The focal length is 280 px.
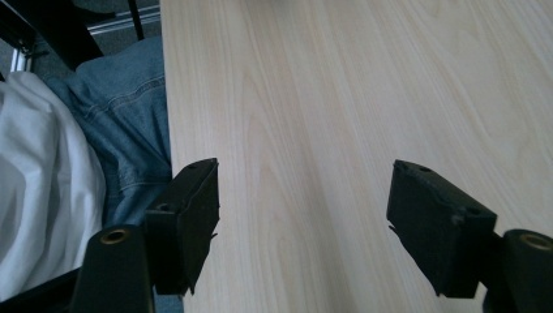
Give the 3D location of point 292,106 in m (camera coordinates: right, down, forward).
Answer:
(0.013, -0.039, 0.223)

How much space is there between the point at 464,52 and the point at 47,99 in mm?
400

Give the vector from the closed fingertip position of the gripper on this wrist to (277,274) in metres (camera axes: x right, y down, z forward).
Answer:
(-0.008, 0.070, 0.070)

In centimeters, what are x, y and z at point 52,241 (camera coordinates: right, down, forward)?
(-19.9, 7.7, 25.1)

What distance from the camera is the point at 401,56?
0.23 metres

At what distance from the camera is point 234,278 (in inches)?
7.26

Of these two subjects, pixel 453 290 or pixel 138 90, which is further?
pixel 138 90

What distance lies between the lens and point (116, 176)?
1.065 ft

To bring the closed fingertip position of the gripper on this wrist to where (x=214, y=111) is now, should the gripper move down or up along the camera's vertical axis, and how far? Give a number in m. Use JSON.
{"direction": "up", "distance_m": 0.043}

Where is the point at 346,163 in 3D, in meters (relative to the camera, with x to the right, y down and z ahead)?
(0.050, 0.005, 0.203)

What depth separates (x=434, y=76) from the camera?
0.22m

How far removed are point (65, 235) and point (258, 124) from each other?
0.21 m

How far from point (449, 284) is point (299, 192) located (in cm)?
13.2

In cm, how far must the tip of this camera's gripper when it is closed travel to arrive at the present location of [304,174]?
9.2

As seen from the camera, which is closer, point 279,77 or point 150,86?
point 279,77

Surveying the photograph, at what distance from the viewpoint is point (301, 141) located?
21.2cm

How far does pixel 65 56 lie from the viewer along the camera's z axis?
47.1cm

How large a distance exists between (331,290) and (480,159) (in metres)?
0.13

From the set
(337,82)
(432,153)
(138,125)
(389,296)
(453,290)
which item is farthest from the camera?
(138,125)

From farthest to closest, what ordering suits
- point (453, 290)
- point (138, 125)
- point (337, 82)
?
1. point (138, 125)
2. point (337, 82)
3. point (453, 290)

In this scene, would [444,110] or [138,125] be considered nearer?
[444,110]

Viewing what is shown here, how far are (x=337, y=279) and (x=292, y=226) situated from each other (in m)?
0.04

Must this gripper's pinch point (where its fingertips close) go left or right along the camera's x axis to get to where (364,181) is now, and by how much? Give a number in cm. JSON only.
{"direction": "right", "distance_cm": 5.3}

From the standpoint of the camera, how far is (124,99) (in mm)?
352

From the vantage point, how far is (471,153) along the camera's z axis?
0.20 meters

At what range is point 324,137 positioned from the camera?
21.1 centimetres
